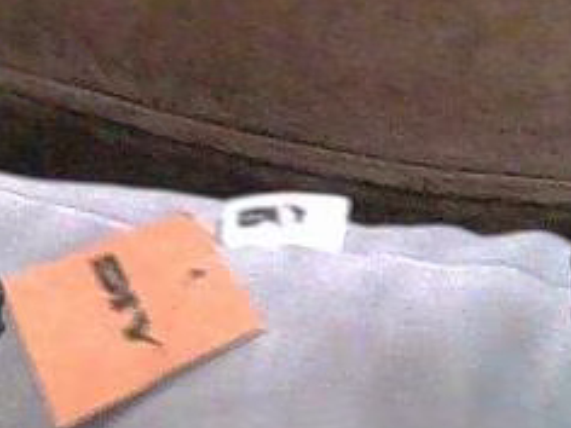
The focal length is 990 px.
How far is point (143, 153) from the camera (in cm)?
29.1
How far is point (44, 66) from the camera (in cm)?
30.4
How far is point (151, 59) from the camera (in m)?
0.288
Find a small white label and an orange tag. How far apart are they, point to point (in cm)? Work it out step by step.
Small white label: pixel (272, 218), depth ≈ 24.2 cm
Orange tag: pixel (139, 308), depth ≈ 23.0 cm
Difference across the image ≈ 3.8 cm
Depth difference = 24.2 - 23.0 = 1.2 cm
Distance = √(difference across the image² + depth difference²) = √(3.8² + 1.2²) = 4.0 cm
